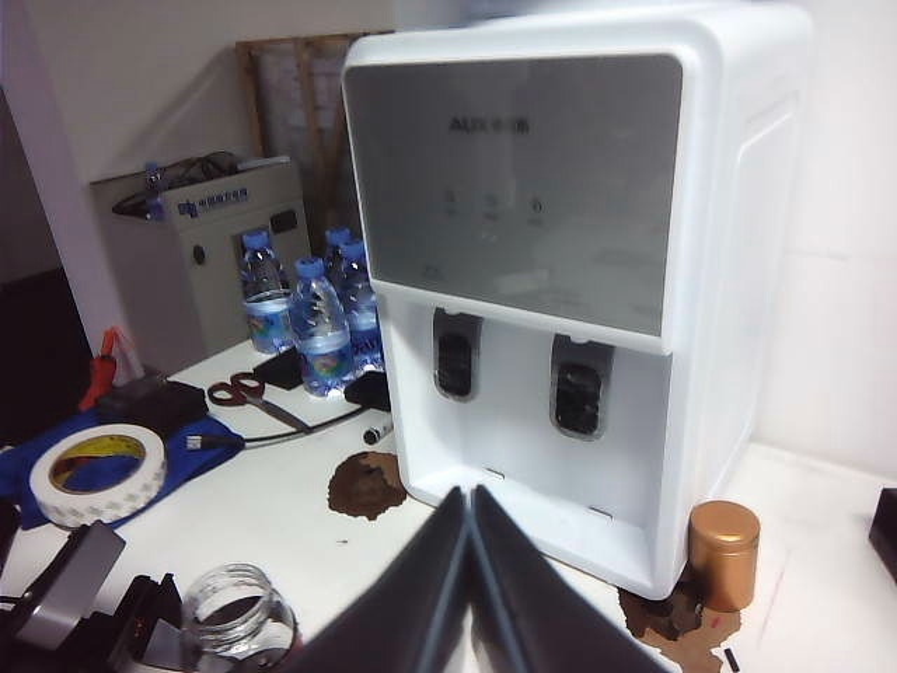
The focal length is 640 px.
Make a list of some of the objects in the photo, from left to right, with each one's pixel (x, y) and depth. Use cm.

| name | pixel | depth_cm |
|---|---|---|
| blue cloth | [16, 464] | 65.4 |
| white tape roll | [65, 508] | 56.4 |
| black power adapter | [161, 405] | 68.1 |
| clear glass jar | [233, 617] | 33.3 |
| scissors | [243, 389] | 78.9 |
| plastic water bottle | [265, 283] | 85.6 |
| plastic water bottle | [321, 332] | 74.3 |
| plastic water bottle | [335, 237] | 82.9 |
| plastic water bottle | [358, 297] | 78.7 |
| white water dispenser | [573, 223] | 36.6 |
| copper metal canister | [723, 536] | 44.0 |

